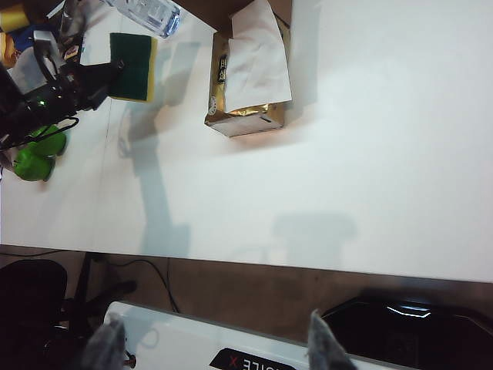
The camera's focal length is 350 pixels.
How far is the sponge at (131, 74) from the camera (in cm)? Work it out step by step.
Actual size ≈ 10.0 cm
Edges: (131, 100), (133, 34)
Apparent size = √((133 − 131)² + (100 − 34)²) = 66 px
Distance = focal length × actual size ÷ apparent size = 350 × 10.0 ÷ 66 = 53.0 cm
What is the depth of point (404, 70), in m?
0.37
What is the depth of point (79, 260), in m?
2.16
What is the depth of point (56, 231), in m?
0.82
